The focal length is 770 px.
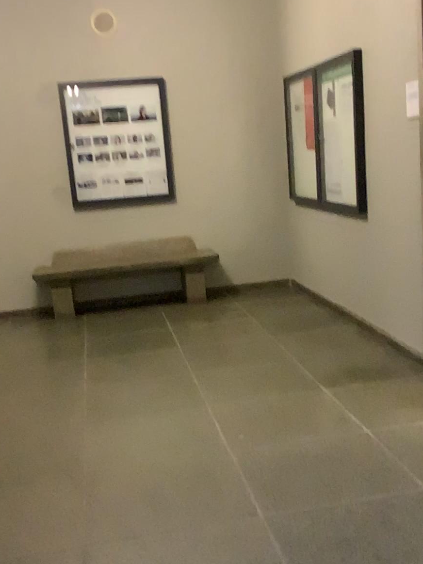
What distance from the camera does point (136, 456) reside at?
360cm

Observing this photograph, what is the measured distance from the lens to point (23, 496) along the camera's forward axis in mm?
3281

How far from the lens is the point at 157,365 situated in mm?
4992

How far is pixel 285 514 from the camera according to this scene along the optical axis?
292cm

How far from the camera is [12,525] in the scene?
119 inches

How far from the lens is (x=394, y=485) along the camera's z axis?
3.06m

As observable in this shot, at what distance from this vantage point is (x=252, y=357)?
4.97 m

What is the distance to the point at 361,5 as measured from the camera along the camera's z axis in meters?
4.99

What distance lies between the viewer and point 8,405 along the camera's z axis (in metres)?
4.46
